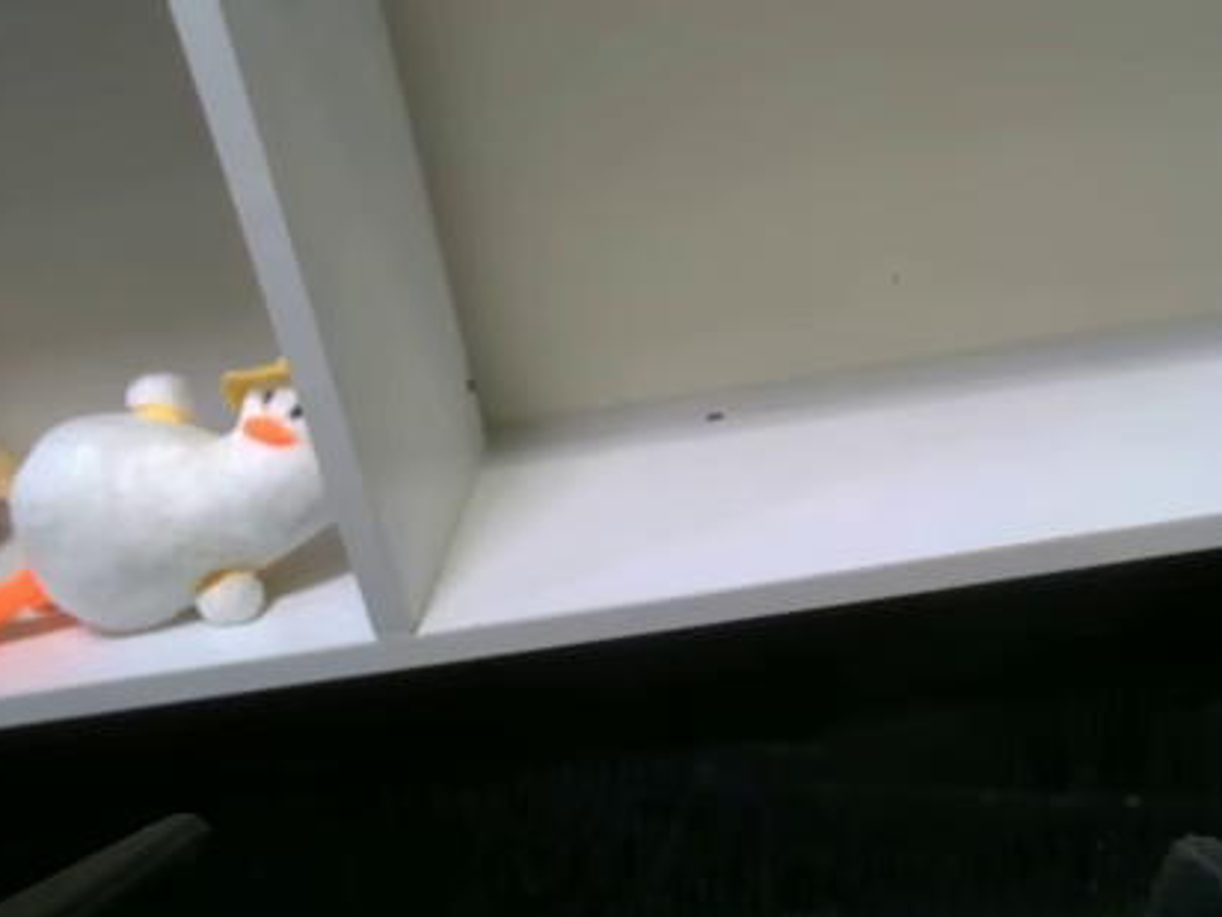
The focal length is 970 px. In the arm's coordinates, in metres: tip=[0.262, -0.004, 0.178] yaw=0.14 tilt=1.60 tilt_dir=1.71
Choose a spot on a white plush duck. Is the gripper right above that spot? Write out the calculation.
White plush duck: pixel (164, 505)
Spot straight below the gripper: below the picture
Gap right in the picture ≈ -0.195 m
Gap up in the picture ≈ 0.225 m
Picture right, in the arm's axes = (cos(yaw), sin(yaw)) = (cos(0.14), sin(0.14)) = (0.990, 0.140)
Picture up, in the arm's axes = (-sin(yaw), cos(yaw)) = (-0.140, 0.990)
Move = gap right × picture right + gap up × picture up = -0.195 × (0.990, 0.140) + 0.225 × (-0.140, 0.990) = (-0.225, 0.195) m
New position = tip + move = (0.262, -0.004) + (-0.225, 0.195) = (0.037, 0.191) m
Distance to move = √((-0.225)² + 0.195²) = 0.298 m
Lined up (within 0.02 m)? 0.298 ≥ 0.02, so no
